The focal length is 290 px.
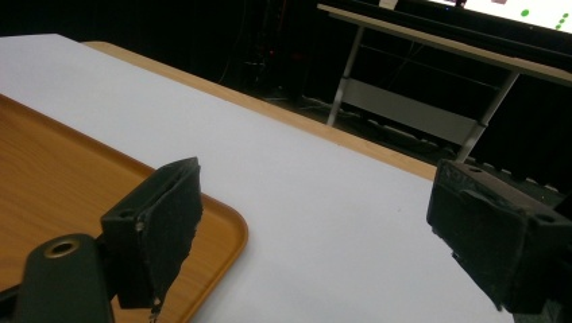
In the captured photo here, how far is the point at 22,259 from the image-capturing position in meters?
0.19

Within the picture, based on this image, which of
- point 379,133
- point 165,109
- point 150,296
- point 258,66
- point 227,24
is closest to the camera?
point 150,296

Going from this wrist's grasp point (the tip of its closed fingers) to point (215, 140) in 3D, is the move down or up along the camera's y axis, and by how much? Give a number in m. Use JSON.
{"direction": "up", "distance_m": 0.033}

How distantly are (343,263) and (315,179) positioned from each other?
0.12 m

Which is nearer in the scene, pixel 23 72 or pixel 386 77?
pixel 23 72

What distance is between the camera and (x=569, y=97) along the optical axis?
1727mm

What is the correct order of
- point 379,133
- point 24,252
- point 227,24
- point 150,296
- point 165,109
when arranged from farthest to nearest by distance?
1. point 379,133
2. point 227,24
3. point 165,109
4. point 24,252
5. point 150,296

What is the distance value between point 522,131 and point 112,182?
234.2cm

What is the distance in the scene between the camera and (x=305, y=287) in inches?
8.90

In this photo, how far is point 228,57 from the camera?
1612 mm

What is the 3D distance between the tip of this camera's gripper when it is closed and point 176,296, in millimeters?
144

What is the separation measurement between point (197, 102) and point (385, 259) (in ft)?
1.14

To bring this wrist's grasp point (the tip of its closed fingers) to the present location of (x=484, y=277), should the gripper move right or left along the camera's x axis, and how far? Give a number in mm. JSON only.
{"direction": "right", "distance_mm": 41}

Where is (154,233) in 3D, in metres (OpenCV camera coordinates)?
(-0.029, 0.016, 0.066)

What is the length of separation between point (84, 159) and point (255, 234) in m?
0.19

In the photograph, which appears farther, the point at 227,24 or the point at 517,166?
the point at 517,166

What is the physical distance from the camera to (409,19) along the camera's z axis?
109.3 centimetres

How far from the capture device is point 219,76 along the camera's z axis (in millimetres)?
1644

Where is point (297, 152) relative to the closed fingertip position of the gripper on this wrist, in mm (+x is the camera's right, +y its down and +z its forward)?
(7, -18, 285)

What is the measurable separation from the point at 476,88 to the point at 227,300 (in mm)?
2156

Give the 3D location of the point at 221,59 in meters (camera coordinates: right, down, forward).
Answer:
(-0.350, -0.558, 1.611)

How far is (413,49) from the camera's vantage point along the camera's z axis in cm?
188.9

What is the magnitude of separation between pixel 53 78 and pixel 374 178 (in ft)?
1.56

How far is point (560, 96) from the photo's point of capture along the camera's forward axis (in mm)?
1741

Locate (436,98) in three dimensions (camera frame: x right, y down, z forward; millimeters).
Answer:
(1016, -420, 1965)

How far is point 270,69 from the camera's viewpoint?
6.631 feet

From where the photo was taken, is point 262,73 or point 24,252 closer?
point 24,252
